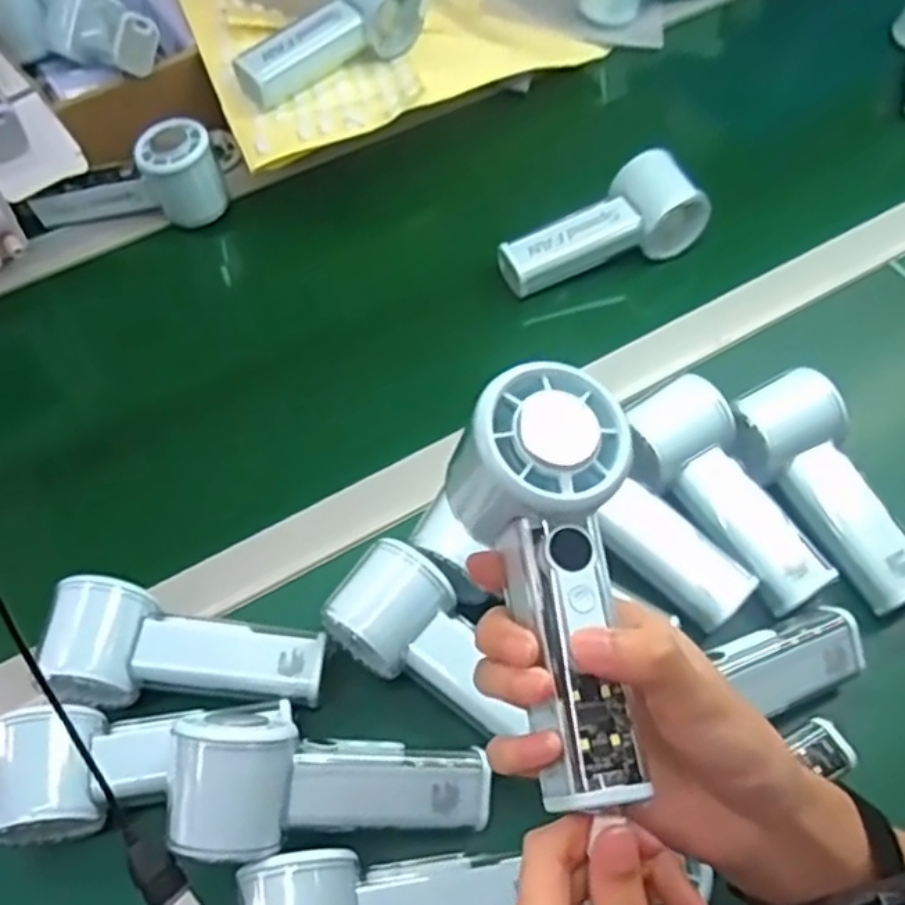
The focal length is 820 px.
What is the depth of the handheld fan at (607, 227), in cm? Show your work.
Endpoints: (516, 296), (691, 181)
Real size: about 15.4 cm
Apparent size = sqrt((691 - 516)^2 + (296 - 181)^2) = 209 px
Depth = focal length * real size / apparent size = 820 * 15.4 / 209 = 60.4 cm
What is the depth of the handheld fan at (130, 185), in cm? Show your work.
Endpoints: (32, 198), (229, 197)
Real size: about 15.5 cm
Apparent size = sqrt((229 - 32)^2 + (198 - 197)^2) = 197 px
Depth = focal length * real size / apparent size = 820 * 15.5 / 197 = 64.5 cm
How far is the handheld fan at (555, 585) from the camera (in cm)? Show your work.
Endpoints: (532, 363), (561, 813)
Real size: about 15.9 cm
Apparent size = sqrt((561 - 532)^2 + (813 - 363)^2) = 451 px
Depth = focal length * real size / apparent size = 820 * 15.9 / 451 = 28.9 cm
